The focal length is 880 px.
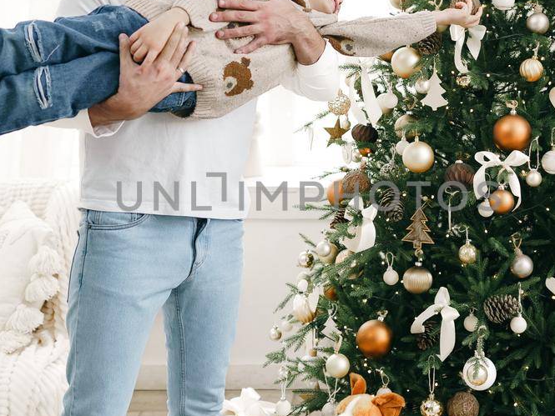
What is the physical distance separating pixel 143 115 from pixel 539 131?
866 mm

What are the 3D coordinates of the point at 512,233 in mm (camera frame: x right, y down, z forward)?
(538, 57, 1991)

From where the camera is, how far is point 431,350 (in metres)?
2.02

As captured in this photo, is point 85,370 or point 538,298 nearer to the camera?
point 85,370

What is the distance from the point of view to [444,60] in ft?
6.52

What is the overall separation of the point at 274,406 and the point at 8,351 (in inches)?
28.7

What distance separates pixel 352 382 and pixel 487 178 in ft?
1.82

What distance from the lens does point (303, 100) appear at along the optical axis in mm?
3624

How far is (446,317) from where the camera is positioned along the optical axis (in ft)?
6.20

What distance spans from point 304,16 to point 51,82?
526mm

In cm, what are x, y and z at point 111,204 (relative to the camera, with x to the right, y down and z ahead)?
(-30, -1, 162)

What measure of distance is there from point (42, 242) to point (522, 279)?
1.34 meters

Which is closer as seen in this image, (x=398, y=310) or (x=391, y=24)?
(x=391, y=24)

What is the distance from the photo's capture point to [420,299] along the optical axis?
6.74ft

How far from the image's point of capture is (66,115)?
1.48 metres

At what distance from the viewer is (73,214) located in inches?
105

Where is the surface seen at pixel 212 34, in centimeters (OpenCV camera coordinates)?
(-12, -32, 160)

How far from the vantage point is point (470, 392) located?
204 centimetres

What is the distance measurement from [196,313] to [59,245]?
944 millimetres

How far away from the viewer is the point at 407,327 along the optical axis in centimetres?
208

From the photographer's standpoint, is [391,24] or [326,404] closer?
[391,24]
